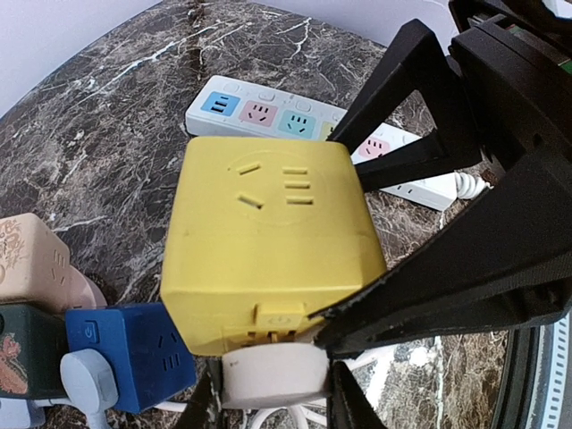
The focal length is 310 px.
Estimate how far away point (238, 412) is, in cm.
19.5
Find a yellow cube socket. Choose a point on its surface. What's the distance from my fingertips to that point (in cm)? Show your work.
Where the fingertips would meet: pixel (285, 378), depth ≈ 9.2 cm
Yellow cube socket: pixel (273, 240), depth ≈ 7.6 cm
Ahead = object depth - fingertip depth = 7.6 - 9.2 = -1.6 cm
Right of the fingertips ≈ -0.4 cm
Down from the fingertips ≈ -4.8 cm
Distance = √(ahead² + right² + down²) = √((-1.6)² + (-0.4)² + (-4.8)²) = 5.1 cm
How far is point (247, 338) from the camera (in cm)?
8.3
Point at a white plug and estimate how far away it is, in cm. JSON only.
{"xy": [88, 379], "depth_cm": 11.9}
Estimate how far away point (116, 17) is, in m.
0.449
